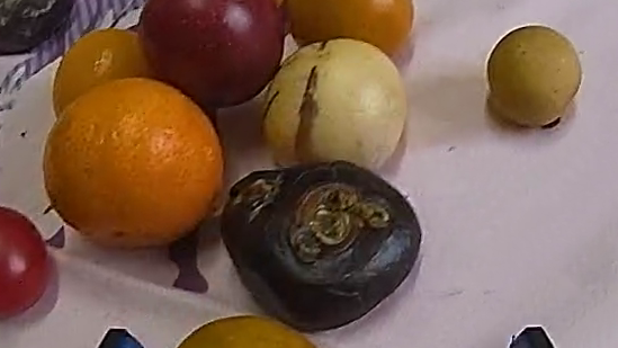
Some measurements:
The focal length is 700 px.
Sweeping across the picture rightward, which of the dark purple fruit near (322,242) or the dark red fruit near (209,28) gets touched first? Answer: The dark red fruit
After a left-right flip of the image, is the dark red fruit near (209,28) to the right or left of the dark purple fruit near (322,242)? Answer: Right
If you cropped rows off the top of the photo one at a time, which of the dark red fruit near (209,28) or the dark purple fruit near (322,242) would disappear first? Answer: The dark red fruit
